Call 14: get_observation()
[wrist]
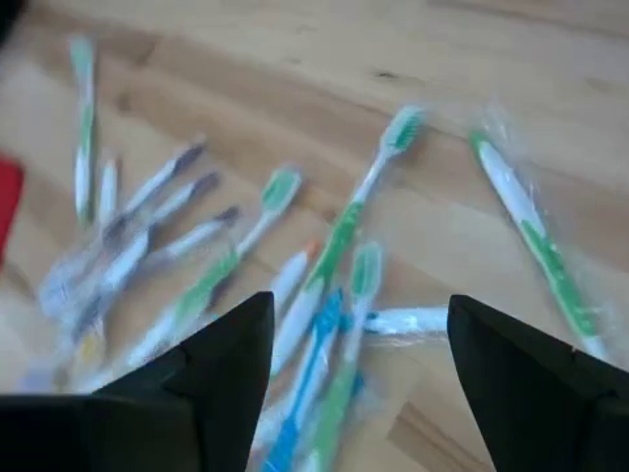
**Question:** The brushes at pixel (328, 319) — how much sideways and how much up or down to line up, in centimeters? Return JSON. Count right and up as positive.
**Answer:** {"right_cm": -0.7, "up_cm": -7.5}

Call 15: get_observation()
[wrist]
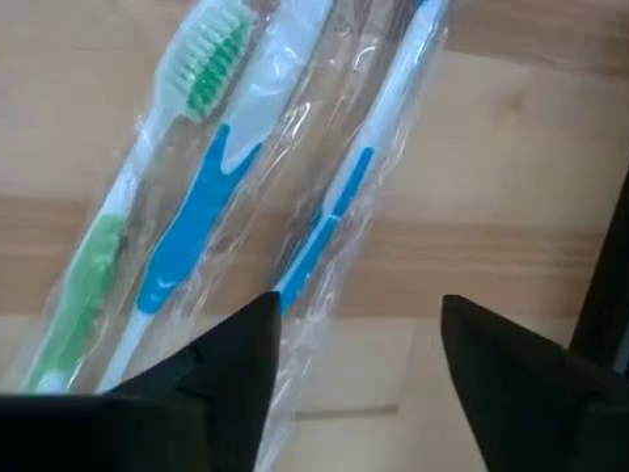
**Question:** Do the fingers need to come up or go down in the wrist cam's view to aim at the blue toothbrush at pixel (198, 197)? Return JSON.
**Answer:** {"estimate": "up"}

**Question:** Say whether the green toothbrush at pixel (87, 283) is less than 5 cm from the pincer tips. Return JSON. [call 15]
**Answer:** {"estimate": false}

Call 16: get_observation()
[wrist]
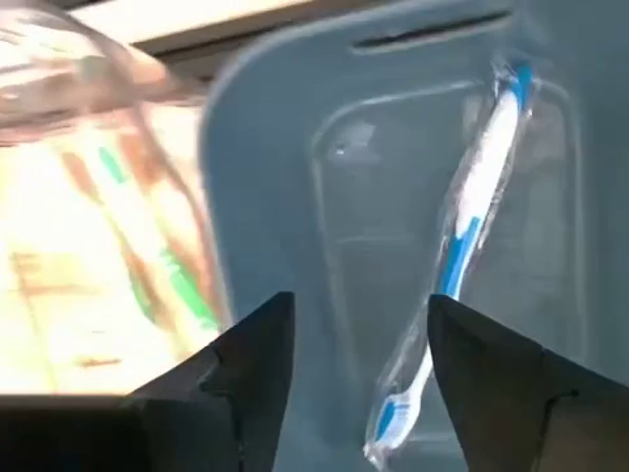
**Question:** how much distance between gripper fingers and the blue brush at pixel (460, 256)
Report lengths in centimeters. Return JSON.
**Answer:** {"estimate_cm": 10.1}

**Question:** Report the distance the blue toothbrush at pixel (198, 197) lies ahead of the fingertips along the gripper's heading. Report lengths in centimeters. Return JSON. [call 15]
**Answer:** {"estimate_cm": 2.6}

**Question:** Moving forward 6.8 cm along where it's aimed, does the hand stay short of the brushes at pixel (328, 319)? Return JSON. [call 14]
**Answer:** {"estimate": true}

